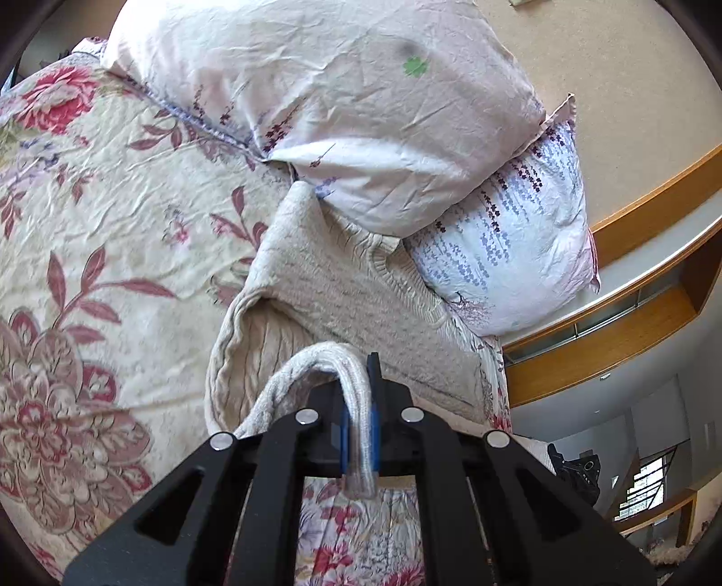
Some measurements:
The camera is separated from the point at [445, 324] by 47 centimetres.
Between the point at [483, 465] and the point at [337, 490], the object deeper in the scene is the point at [337, 490].
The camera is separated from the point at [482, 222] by 38 centimetres.
